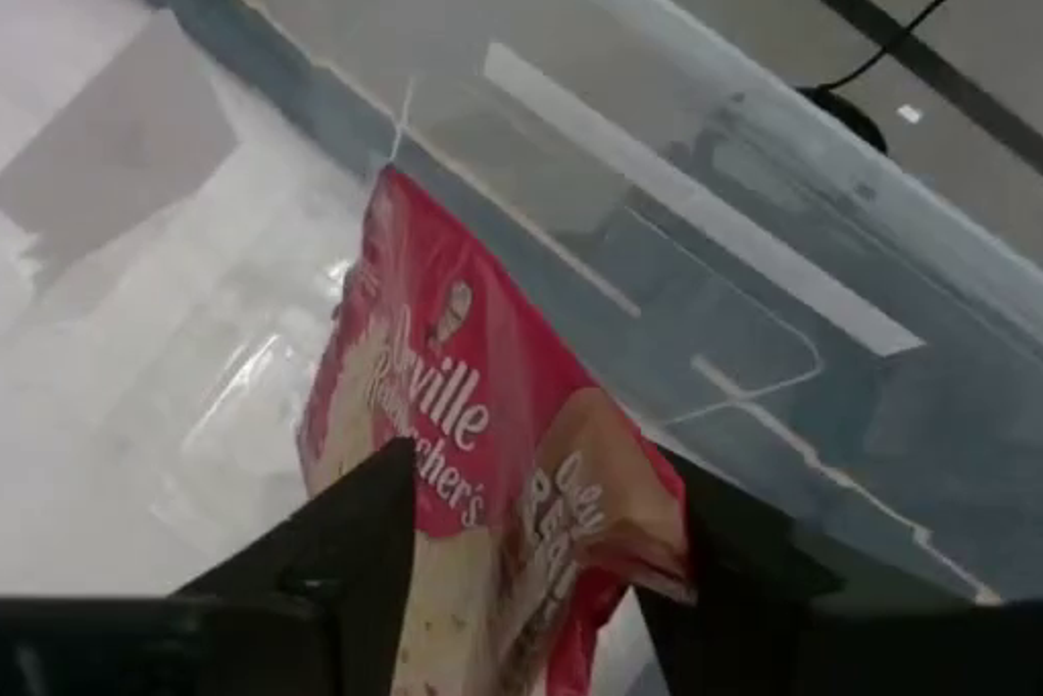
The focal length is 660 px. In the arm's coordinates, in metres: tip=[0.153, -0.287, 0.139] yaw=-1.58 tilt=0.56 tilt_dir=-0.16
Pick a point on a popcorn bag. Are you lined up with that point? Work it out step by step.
Popcorn bag: at (552, 494)
Going straight down, the gripper lands at: (511, 460)
Offset right in the image ≈ 0.001 m
Offset up in the image ≈ -0.005 m
Image right, in the arm's axes = (cos(yaw), sin(yaw)) = (cos(-1.58), sin(-1.58)) = (-0.009, -1.000)
Image up, in the arm's axes = (-sin(yaw), cos(yaw)) = (1.000, -0.009)
Move = offset right × image right + offset up × image up = 0.001 × (-0.009, -1.000) + (-0.005) × (1.000, -0.009) = (-0.005, -0.001) m
Target = tip + move = (0.153, -0.287) + (-0.005, -0.001) = (0.148, -0.288) m
Length of the move = √((-0.005)² + (-0.001)²) = 0.005 m
Lined up (within 0.02 m)? 0.005 < 0.02, so yes
